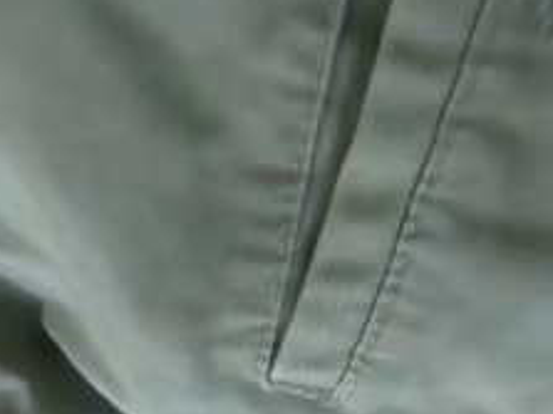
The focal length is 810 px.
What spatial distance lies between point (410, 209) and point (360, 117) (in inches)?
0.77

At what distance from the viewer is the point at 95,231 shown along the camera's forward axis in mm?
153

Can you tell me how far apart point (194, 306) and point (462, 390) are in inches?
2.25

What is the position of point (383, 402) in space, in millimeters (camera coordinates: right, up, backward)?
(22, -41, -169)

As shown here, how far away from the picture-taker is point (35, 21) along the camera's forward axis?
0.134m

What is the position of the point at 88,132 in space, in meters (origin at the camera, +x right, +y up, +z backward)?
(-0.034, 0.013, -0.143)

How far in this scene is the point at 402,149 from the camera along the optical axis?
0.140 m

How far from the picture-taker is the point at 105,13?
13.3 centimetres

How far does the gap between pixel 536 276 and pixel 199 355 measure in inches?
2.65

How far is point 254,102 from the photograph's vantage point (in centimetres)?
13.9

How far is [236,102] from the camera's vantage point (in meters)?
0.139

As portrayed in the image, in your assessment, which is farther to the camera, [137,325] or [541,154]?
[137,325]

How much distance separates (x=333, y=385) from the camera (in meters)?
0.168

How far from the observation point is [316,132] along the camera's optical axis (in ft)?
0.460

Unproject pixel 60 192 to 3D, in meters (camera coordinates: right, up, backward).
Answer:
(-0.041, 0.003, -0.149)

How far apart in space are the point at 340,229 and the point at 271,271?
16mm

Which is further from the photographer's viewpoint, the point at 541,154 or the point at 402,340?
the point at 402,340

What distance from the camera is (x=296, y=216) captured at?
14.9 centimetres

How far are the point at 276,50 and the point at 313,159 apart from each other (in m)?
0.021

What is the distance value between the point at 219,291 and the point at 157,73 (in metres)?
0.045
